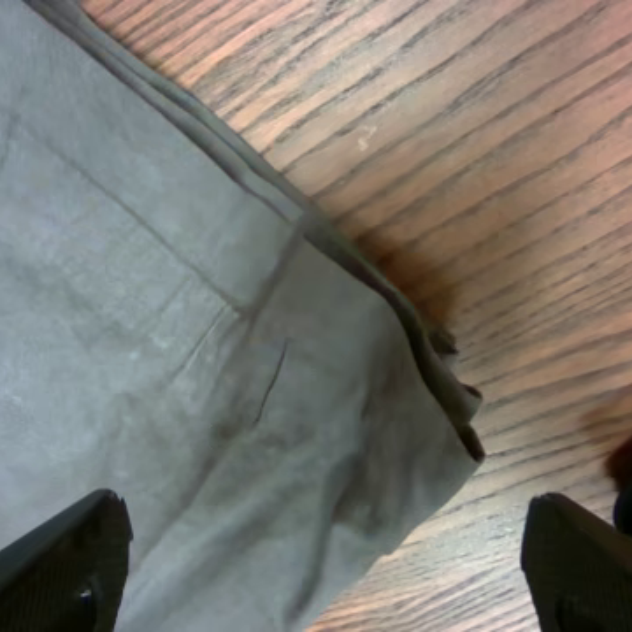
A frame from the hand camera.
gripper advance to level with the grey cloth at x=78, y=315: 4.2 inches.
required lateral move for the grey cloth at x=78, y=315: Left.
